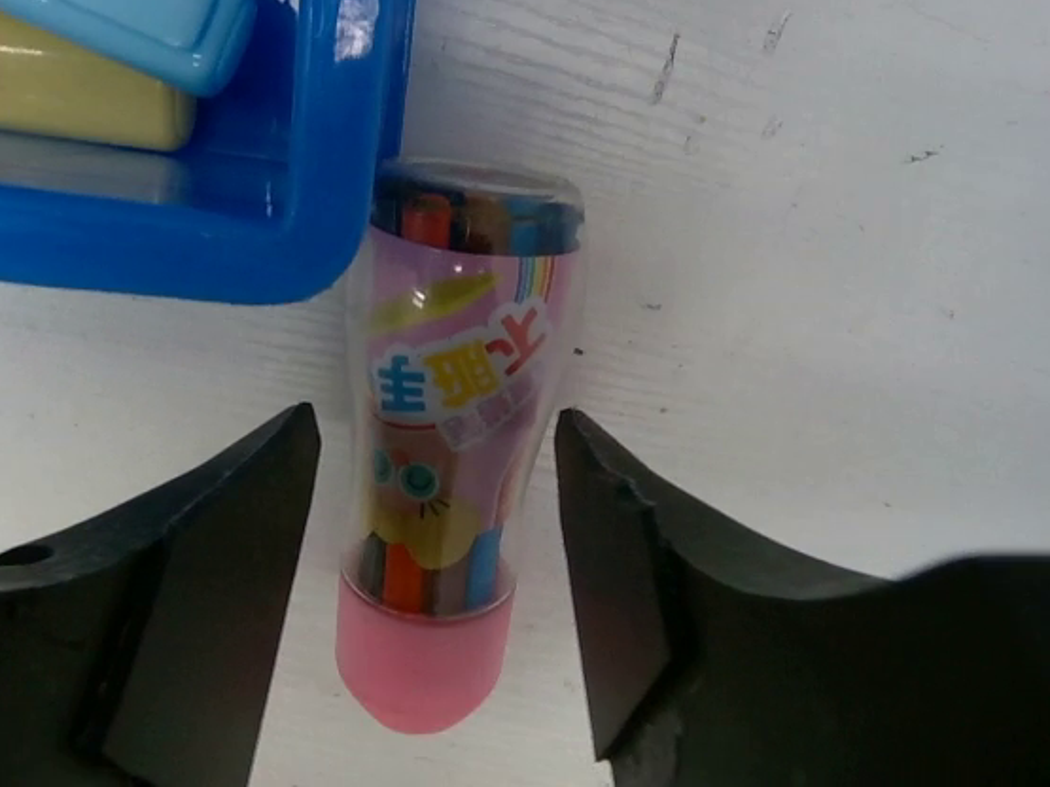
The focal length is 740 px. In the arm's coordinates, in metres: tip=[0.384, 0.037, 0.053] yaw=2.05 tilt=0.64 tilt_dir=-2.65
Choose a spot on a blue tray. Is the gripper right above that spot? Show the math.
Blue tray: pixel (258, 218)
Where the gripper would land: (434, 426)
Error right in the picture ≈ -0.021 m
Error up in the picture ≈ 0.045 m
Picture right, in the arm's axes = (cos(yaw), sin(yaw)) = (cos(2.05), sin(2.05)) = (-0.461, 0.887)
Picture up, in the arm's axes = (-sin(yaw), cos(yaw)) = (-0.887, -0.461)
Move = error right × picture right + error up × picture up = -0.021 × (-0.461, 0.887) + 0.045 × (-0.887, -0.461) = (-0.030, -0.039) m
New position = tip + move = (0.384, 0.037) + (-0.030, -0.039) = (0.354, -0.002) m
Length of the move = √((-0.030)² + (-0.039)²) = 0.049 m
Lined up (within 0.02 m)? 0.049 ≥ 0.02, so no
